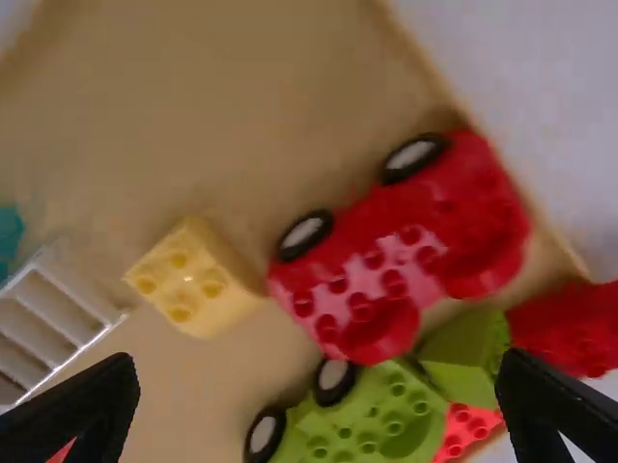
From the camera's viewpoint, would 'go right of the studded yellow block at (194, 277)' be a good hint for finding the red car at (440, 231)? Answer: yes
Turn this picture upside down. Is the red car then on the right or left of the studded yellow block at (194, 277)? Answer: left
